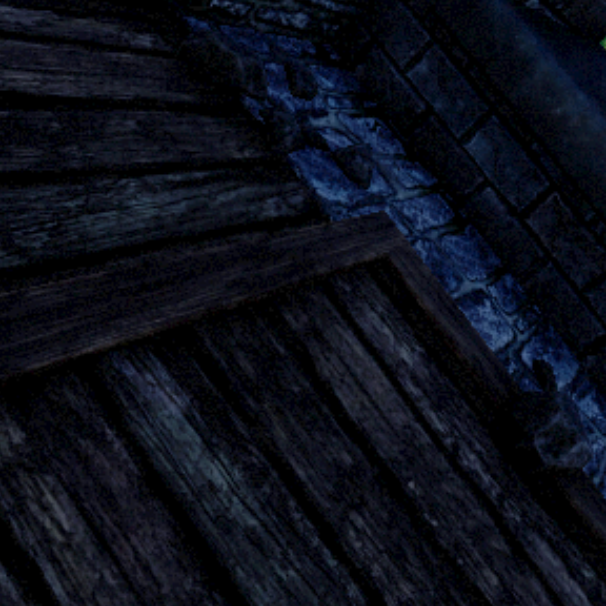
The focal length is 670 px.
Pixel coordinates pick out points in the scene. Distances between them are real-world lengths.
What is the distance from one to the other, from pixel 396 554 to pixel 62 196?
1198 mm

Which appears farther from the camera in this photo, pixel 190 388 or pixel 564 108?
pixel 564 108

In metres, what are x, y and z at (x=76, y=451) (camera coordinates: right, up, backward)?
(-0.40, -0.27, -1.30)

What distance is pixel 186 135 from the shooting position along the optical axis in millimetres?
2247

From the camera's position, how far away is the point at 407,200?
291 centimetres

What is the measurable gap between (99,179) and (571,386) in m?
2.07

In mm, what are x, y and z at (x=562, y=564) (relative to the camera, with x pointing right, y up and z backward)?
(784, -786, -1937)

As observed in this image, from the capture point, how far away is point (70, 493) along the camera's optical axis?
1247mm

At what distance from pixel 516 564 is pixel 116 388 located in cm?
118

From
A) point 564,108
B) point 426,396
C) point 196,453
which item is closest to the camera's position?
point 196,453

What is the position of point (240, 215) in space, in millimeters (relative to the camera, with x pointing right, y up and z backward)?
(-182, 276, -2166)

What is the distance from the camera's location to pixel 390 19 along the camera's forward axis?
322 cm

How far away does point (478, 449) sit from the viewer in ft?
6.66

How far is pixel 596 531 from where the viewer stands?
6.87 ft

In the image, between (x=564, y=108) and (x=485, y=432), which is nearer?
(x=485, y=432)

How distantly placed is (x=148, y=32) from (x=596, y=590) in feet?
7.84

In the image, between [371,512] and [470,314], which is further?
[470,314]

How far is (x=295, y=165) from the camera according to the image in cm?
251

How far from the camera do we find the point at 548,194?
2.95 meters

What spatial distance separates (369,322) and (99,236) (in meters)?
0.81

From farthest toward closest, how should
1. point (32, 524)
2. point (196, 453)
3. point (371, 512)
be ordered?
point (371, 512) → point (196, 453) → point (32, 524)

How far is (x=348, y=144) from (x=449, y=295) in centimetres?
87

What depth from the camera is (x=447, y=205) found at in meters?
3.16
